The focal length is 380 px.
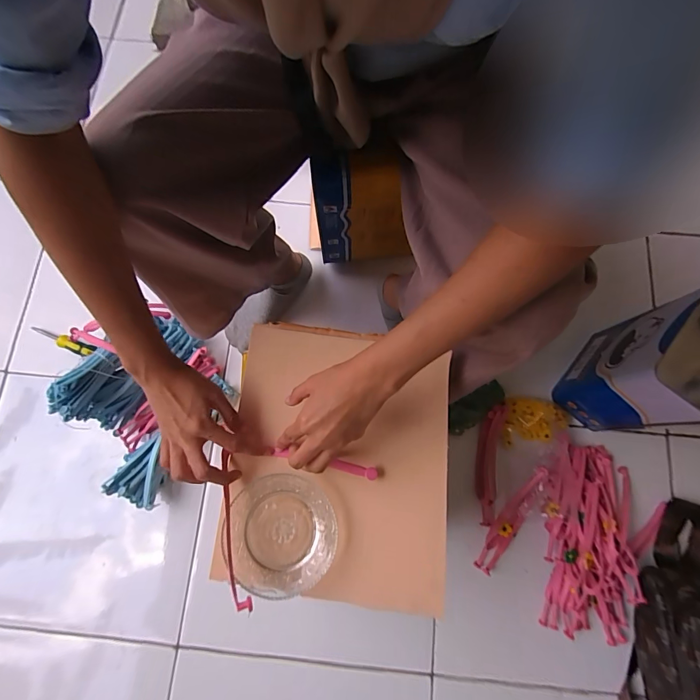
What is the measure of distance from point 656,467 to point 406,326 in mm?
617

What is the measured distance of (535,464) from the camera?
1.995 ft

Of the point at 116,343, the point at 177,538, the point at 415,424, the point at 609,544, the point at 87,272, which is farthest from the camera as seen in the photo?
the point at 177,538

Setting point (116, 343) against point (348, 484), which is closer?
point (116, 343)

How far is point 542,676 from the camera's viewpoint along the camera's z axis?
560mm

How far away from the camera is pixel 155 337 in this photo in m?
0.36

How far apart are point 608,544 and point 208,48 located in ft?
2.59

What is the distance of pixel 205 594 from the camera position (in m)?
0.60

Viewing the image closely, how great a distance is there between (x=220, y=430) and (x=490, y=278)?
0.946 ft

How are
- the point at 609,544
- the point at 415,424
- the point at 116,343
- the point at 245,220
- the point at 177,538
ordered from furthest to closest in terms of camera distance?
the point at 177,538 > the point at 609,544 > the point at 415,424 > the point at 245,220 > the point at 116,343

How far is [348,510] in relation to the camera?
1.321 feet

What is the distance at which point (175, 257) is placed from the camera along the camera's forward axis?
393mm

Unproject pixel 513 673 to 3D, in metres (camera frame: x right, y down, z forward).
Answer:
(0.246, 0.487, 0.565)

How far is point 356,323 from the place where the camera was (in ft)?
2.33

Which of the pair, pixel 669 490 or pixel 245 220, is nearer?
pixel 245 220

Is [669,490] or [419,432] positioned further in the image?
[669,490]

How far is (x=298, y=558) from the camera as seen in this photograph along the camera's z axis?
384 mm

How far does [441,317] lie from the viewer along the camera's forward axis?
11.68 inches

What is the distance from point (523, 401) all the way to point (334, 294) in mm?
390

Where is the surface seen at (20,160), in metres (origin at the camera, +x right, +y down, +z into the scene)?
(-0.234, -0.134, 0.266)

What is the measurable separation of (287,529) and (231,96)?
1.424 feet

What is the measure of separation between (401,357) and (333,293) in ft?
1.42

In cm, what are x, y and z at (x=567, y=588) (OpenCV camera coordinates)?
(32.7, 35.8, 56.3)
